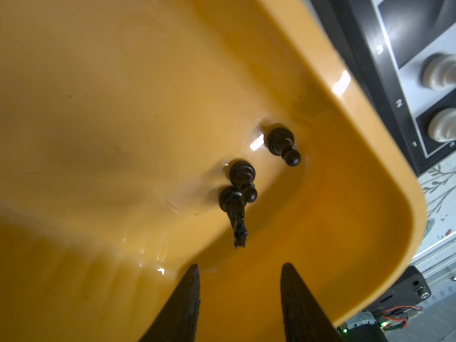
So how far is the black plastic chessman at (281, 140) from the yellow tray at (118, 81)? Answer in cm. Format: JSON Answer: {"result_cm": 8.3}
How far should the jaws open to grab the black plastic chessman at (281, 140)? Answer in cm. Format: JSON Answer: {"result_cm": 1.3}
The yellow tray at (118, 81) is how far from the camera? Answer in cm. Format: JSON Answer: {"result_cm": 9.4}
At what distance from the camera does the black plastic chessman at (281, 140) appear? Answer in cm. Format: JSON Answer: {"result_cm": 11.4}
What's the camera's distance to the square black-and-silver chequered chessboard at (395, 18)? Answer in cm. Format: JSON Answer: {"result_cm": 9.0}
